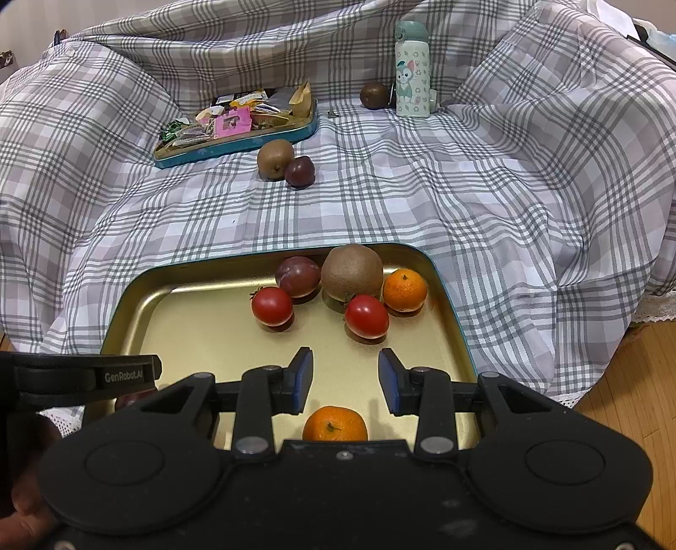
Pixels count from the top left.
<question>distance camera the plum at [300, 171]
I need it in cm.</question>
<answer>36.9 cm</answer>
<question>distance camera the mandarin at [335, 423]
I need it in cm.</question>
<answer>17.9 cm</answer>
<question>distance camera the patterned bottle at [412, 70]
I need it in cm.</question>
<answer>46.6 cm</answer>
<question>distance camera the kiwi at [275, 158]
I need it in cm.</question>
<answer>37.7 cm</answer>
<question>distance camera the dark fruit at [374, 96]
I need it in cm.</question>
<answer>54.7 cm</answer>
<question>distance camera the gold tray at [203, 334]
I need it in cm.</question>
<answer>27.3 cm</answer>
